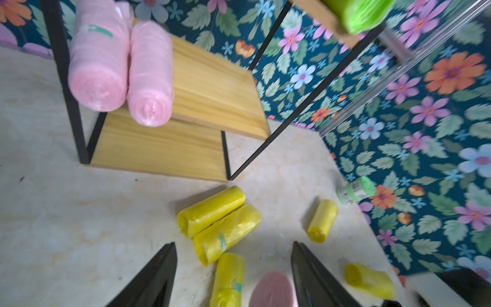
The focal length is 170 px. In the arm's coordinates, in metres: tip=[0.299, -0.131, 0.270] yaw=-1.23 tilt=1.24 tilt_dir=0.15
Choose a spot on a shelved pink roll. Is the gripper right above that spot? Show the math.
Shelved pink roll: pixel (151, 92)
Going straight down, the gripper lands at: (157, 293)
Offset right in the image ≈ -0.084 m
Offset up in the image ≈ 0.133 m
Image right, in the arm's axes = (cos(yaw), sin(yaw)) = (cos(-1.23), sin(-1.23)) = (0.334, -0.942)
Image up, in the arm's axes = (-sin(yaw), cos(yaw)) = (0.942, 0.334)
Move = offset right × image right + offset up × image up = -0.084 × (0.334, -0.942) + 0.133 × (0.942, 0.334) = (0.097, 0.124) m
Goal = tip + move = (0.299, -0.131) + (0.097, 0.124) = (0.396, -0.007) m
Length of the move = √(0.097² + 0.124²) = 0.157 m
Lined up (within 0.02 m)? 0.157 ≥ 0.02, so no
